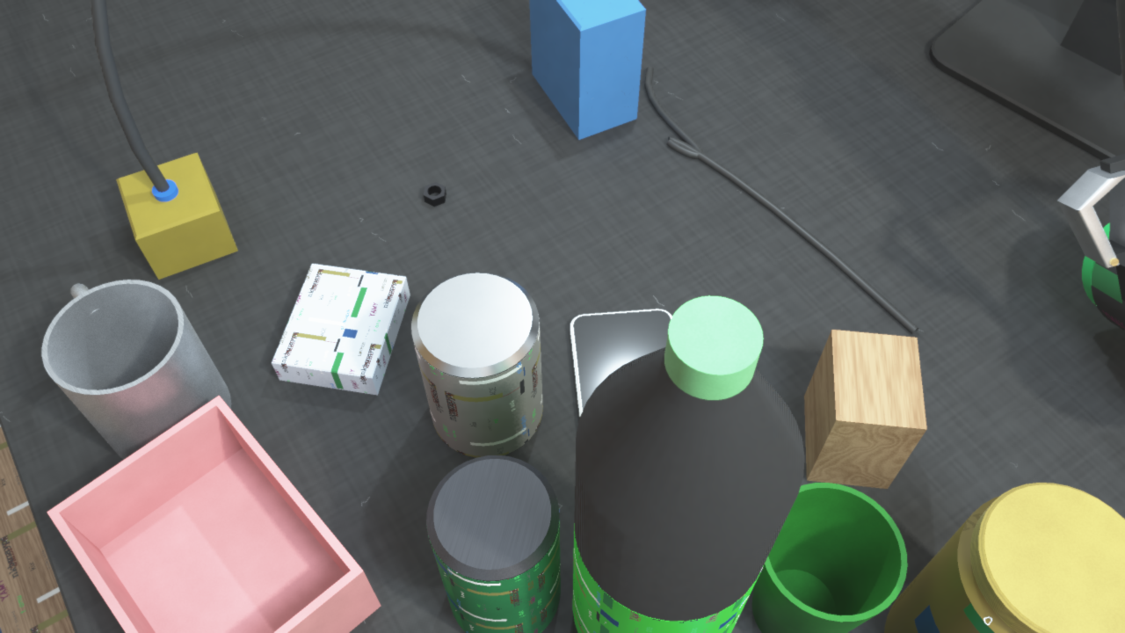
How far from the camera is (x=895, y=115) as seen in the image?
2.620 feet

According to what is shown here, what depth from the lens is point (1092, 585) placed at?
16.54 inches

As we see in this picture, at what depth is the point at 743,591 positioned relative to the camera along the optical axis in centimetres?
40.6

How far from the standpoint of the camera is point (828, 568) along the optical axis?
0.559 m

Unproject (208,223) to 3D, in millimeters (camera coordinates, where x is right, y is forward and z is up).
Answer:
(-253, 684, 66)

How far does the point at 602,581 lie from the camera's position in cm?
40.8

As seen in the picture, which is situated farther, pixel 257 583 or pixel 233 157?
pixel 233 157

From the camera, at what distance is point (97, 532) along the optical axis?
573 mm

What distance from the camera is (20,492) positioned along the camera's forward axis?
140.6cm

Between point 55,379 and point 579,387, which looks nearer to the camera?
point 55,379

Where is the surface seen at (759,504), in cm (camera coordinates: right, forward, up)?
(7.0, 34.1, -6.7)

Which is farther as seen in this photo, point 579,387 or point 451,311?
point 579,387

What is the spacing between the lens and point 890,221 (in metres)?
0.734

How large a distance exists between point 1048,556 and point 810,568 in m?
0.164

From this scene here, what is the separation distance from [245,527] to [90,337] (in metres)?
0.153

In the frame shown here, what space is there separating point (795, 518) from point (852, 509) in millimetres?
31

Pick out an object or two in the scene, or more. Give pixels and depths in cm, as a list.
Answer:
- bin (211, 539): 58.9 cm

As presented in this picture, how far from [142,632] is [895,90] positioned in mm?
693
